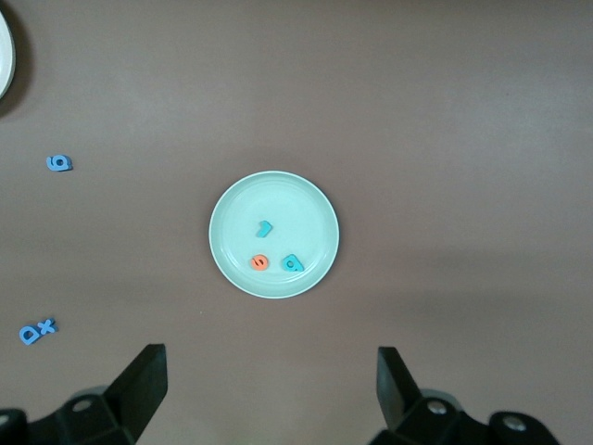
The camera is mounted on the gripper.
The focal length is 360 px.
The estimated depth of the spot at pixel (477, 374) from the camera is 24 inches.
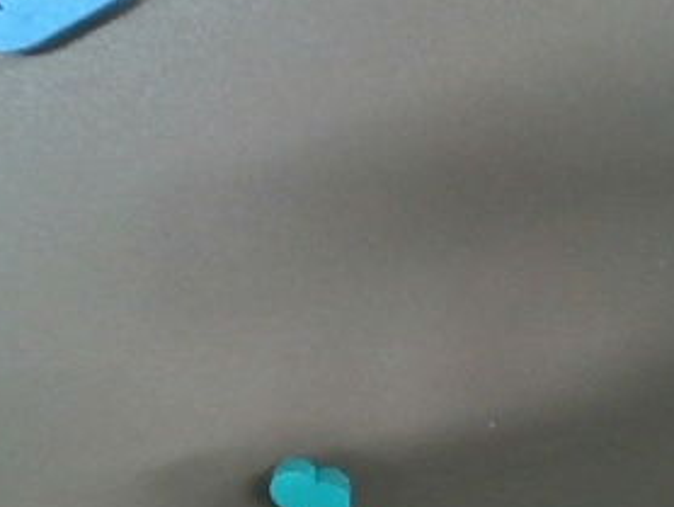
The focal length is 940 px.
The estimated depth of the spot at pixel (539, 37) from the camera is 7 inches.
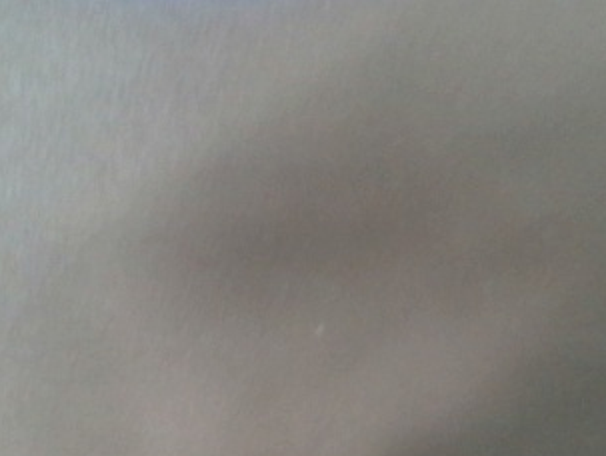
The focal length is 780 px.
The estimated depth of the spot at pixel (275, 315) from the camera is 6 inches.
